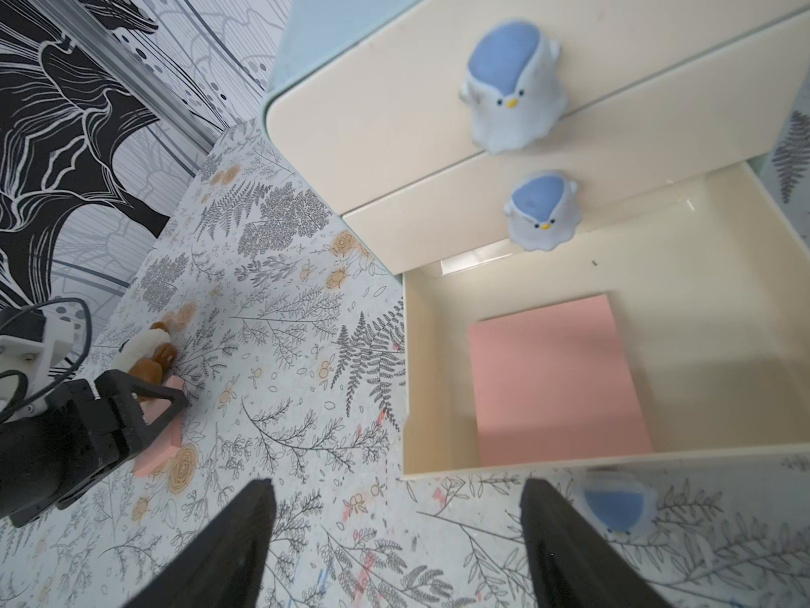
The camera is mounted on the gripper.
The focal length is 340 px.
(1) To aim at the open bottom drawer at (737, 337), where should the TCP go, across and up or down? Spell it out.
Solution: One hundred fifty-nine millimetres to the right, three millimetres up
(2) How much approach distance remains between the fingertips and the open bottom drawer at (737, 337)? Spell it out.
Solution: Seventy-six millimetres
